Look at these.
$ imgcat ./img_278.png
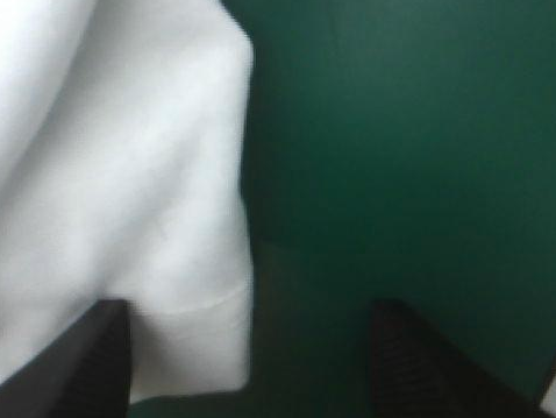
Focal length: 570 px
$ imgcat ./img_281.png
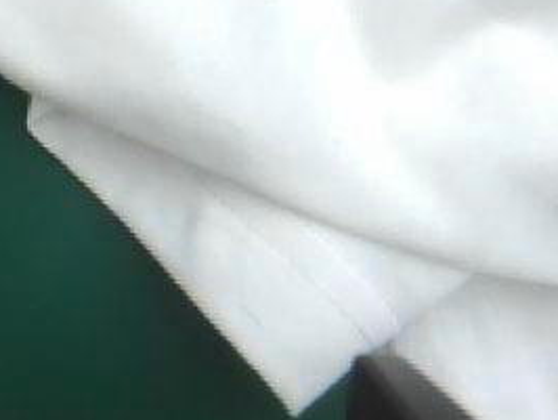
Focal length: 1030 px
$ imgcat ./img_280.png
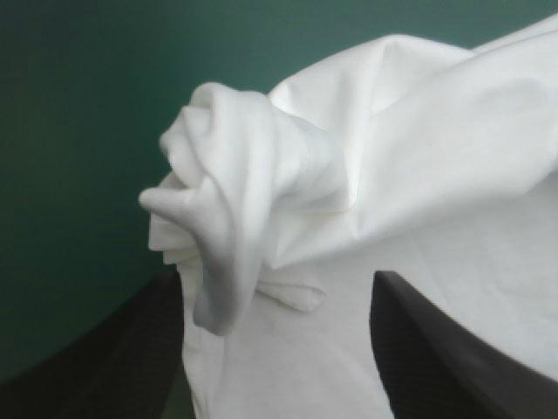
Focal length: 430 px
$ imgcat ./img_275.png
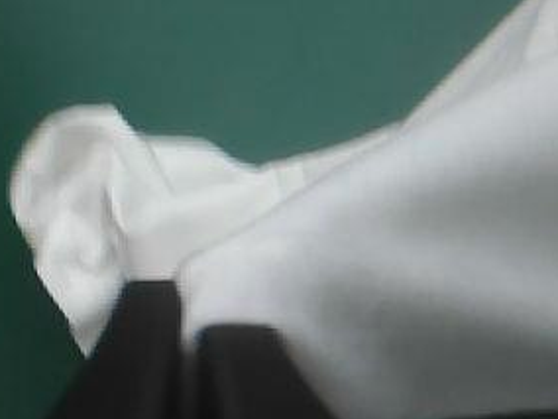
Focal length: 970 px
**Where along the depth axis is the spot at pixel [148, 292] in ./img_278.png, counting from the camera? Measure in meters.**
0.115

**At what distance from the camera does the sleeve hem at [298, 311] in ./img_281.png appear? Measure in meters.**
0.172

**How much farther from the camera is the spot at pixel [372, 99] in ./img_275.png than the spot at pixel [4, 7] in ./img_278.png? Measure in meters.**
0.412

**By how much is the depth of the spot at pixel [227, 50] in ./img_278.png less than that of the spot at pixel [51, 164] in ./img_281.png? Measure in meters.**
0.092

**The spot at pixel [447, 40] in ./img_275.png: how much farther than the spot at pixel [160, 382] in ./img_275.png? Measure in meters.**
0.406

